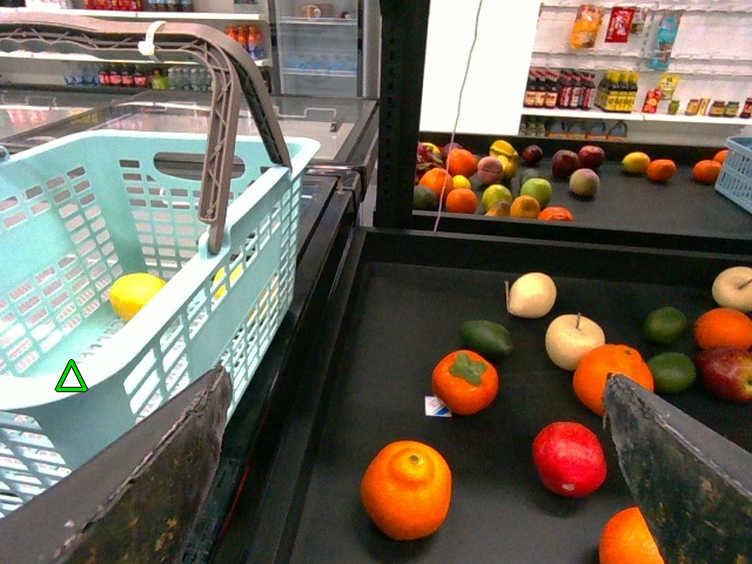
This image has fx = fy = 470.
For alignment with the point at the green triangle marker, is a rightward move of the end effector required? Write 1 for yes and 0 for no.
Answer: 0
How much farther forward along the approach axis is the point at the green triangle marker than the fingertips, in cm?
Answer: 6.6 cm
